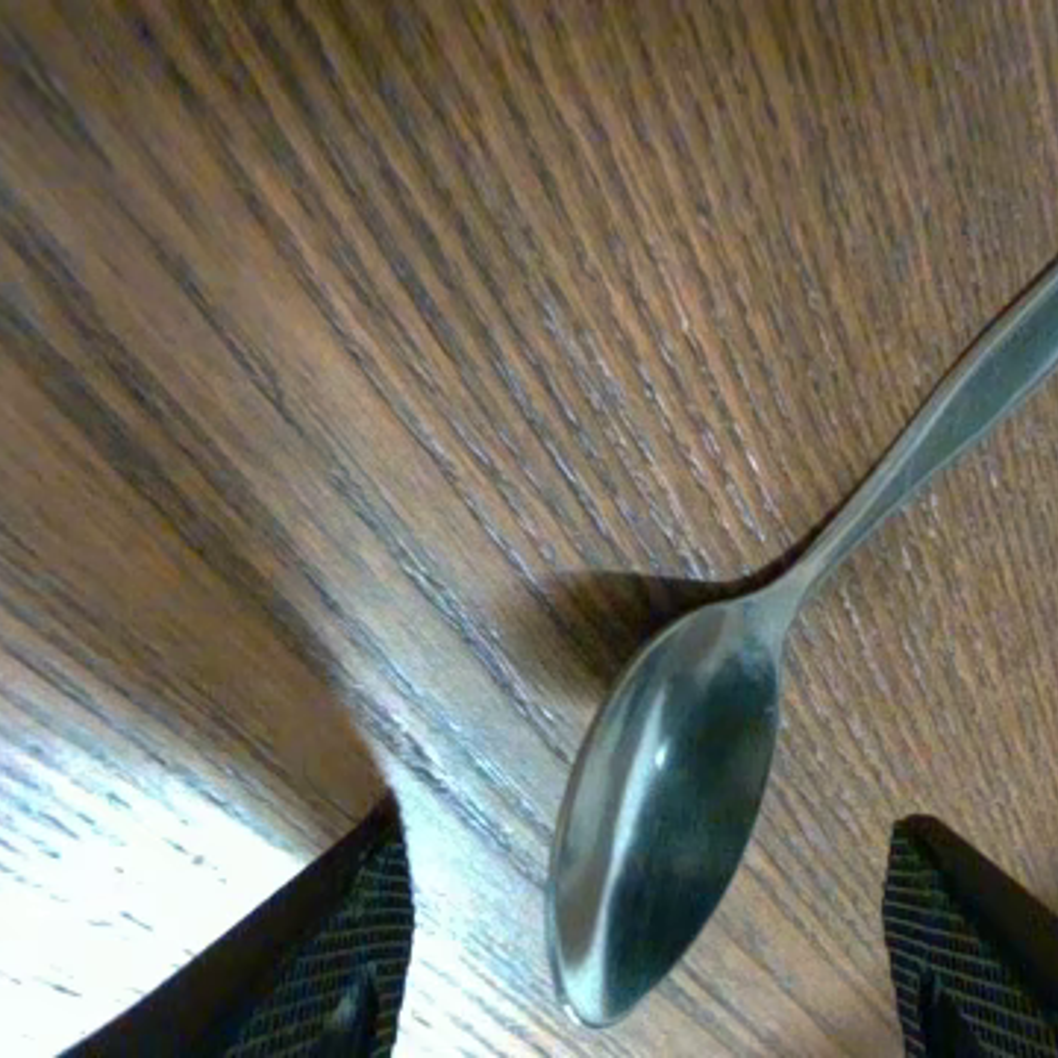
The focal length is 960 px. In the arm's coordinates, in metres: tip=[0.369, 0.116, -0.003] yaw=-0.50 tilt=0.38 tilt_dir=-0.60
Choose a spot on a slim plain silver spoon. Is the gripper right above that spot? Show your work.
Slim plain silver spoon: pixel (659, 809)
Going straight down, the gripper lands at: (642, 869)
Offset right in the picture ≈ 0.002 m
Offset up in the picture ≈ 0.008 m
Picture right, in the arm's axes = (cos(yaw), sin(yaw)) = (cos(-0.50), sin(-0.50)) = (0.878, -0.479)
Picture up, in the arm's axes = (-sin(yaw), cos(yaw)) = (0.479, 0.878)
Move = offset right × picture right + offset up × picture up = 0.002 × (0.878, -0.479) + 0.008 × (0.479, 0.878) = (0.006, 0.006) m
New position = tip + move = (0.369, 0.116) + (0.006, 0.006) = (0.375, 0.122) m
Distance to move = √(0.006² + 0.006²) = 0.008 m
Lined up (within 0.02 m)? 0.008 < 0.02, so yes
